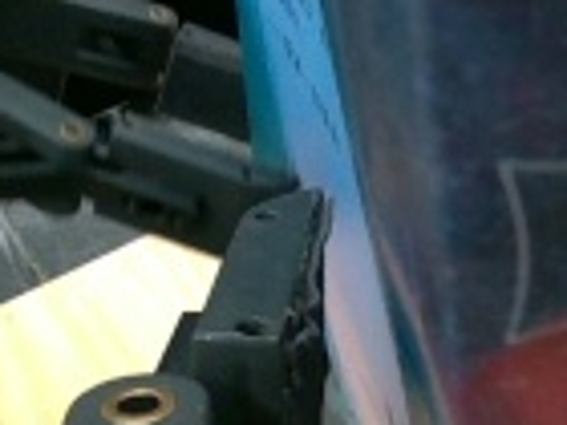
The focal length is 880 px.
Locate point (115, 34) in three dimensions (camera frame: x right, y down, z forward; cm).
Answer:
(-4.3, -4.7, 23.6)

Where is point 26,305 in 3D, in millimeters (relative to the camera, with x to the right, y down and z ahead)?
(-132, 48, 472)

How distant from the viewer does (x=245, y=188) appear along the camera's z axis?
7.16 inches

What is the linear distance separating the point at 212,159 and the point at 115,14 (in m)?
0.064

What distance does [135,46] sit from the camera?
0.237 metres

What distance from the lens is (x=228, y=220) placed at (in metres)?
0.186

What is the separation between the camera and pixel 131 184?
0.605 feet

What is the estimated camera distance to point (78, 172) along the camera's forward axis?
18.1cm

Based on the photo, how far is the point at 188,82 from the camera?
230mm

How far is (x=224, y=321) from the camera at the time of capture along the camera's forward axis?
77 mm

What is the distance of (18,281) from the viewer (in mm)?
1490

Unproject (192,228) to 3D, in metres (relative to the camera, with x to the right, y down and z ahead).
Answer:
(-0.019, 0.003, 0.190)

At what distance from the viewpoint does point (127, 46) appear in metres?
0.237
